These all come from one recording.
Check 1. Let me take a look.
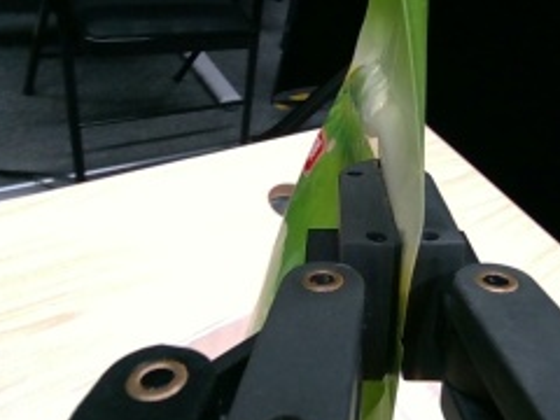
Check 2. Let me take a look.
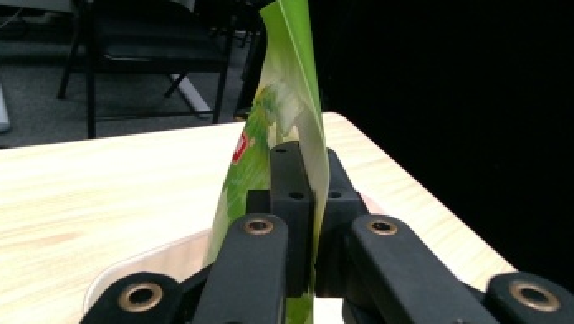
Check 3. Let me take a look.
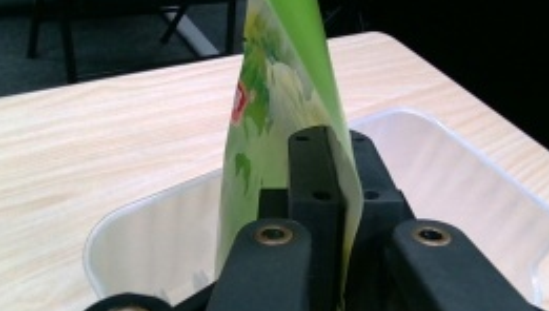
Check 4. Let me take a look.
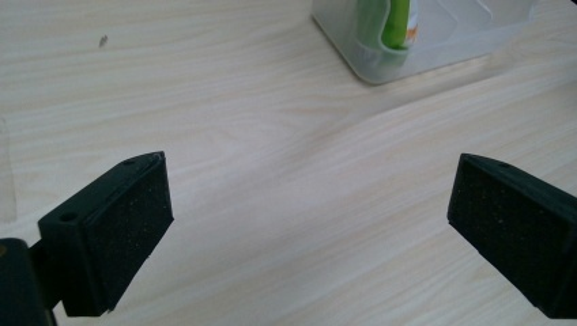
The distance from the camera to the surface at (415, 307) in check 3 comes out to 6.7 cm.
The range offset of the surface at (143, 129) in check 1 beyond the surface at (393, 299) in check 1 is 138.1 cm.
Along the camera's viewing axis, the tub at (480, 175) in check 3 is 28.6 cm out.
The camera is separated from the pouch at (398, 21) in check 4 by 23.3 cm.
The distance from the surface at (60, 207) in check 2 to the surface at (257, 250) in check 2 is 29.9 cm.
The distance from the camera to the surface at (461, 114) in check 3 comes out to 50.1 cm.
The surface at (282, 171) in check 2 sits 9.8 cm from the camera.
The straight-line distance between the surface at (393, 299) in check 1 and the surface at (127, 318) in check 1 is 30.8 cm.
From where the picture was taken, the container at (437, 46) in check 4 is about 28.1 cm away.
